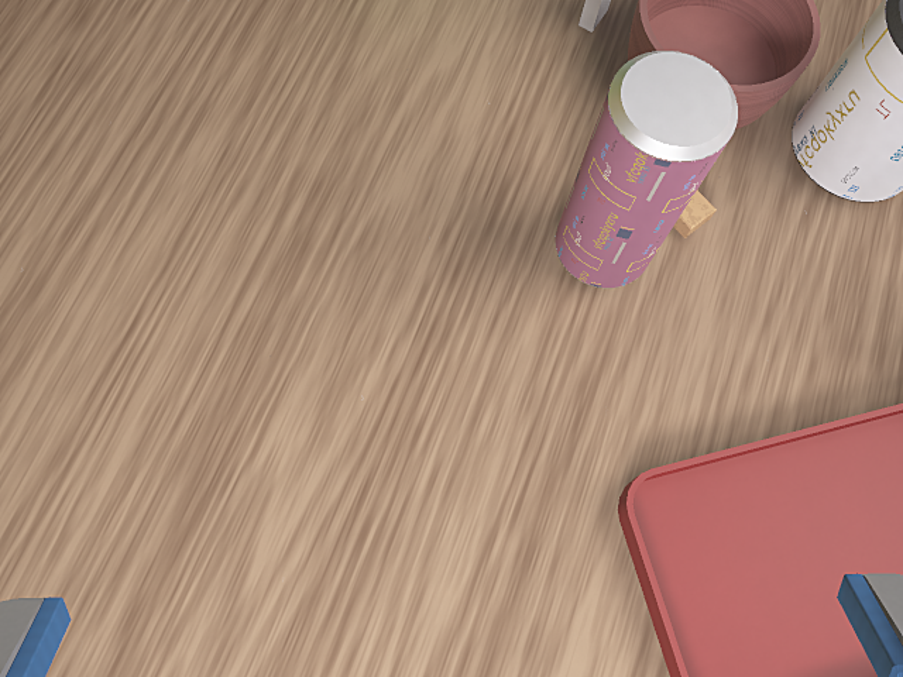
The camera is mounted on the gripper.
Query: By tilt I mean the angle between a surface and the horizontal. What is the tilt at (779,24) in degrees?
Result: ~83°
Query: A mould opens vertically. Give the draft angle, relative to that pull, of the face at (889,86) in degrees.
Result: ~0°
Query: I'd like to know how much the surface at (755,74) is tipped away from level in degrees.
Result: ~0°
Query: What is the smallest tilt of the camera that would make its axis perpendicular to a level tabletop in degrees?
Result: ~20°
